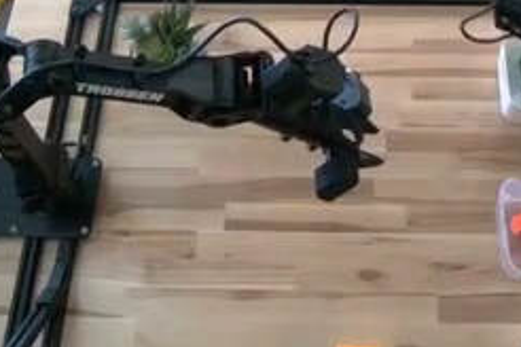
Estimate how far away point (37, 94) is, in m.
0.68
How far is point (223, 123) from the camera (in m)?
0.77
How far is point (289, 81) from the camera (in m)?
0.75
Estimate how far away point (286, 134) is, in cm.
83.5
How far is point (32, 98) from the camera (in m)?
0.68
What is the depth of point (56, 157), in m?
0.91
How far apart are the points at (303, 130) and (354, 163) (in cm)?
7.5
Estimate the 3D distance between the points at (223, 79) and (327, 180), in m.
0.18
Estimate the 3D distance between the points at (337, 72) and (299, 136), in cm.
11.1
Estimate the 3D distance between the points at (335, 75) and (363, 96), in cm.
6.2
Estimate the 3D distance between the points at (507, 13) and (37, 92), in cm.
58.3
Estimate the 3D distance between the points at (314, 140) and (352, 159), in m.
0.06
